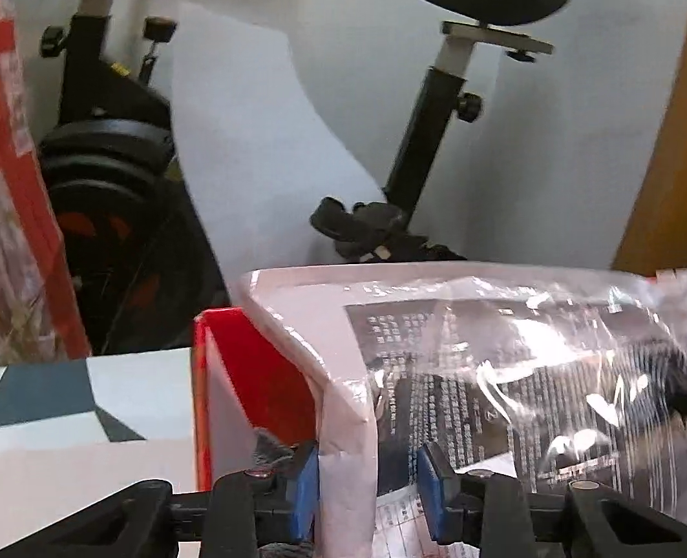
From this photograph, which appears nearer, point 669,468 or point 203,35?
point 669,468

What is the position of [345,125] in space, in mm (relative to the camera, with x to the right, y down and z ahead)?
(2, -345, 1047)

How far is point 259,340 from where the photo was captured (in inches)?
9.70

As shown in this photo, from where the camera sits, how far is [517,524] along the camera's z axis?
71mm

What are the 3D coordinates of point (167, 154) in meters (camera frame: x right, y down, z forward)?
(-0.282, -0.206, 0.726)

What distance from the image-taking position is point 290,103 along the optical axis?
875mm

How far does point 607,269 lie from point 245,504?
808mm

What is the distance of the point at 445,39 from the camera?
73.2 centimetres

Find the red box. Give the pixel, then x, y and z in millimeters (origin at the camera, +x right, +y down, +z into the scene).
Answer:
[248, 380], at (-53, 55, 259)

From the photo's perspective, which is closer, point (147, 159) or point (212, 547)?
point (212, 547)

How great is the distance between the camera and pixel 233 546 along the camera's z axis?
67 mm

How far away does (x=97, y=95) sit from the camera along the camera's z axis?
65.9cm

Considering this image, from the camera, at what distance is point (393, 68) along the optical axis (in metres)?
1.002

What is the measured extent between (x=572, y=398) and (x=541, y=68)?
0.918 metres

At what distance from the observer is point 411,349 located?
0.164 metres

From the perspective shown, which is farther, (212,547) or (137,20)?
(137,20)

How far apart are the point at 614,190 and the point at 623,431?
65.6cm

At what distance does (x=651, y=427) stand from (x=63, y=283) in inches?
30.01
